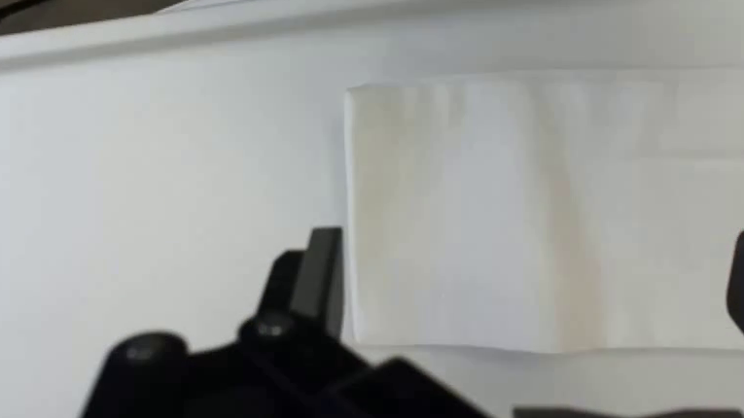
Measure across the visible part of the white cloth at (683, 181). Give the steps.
Actual span ≈ 15.2 cm
Edge pixels: (683, 70), (683, 347)
Span in pixels = 347 - 70 = 277 px
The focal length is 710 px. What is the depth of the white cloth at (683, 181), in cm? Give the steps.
Depth = focal length · actual span / span in pixels = 710 · 15.2 / 277 = 39.0 cm
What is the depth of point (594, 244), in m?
0.391
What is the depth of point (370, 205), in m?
0.398
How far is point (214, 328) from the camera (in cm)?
41.8
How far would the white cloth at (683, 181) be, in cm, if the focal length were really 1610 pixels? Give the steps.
Depth = focal length · actual span / span in pixels = 1610 · 15.2 / 277 = 88.3 cm
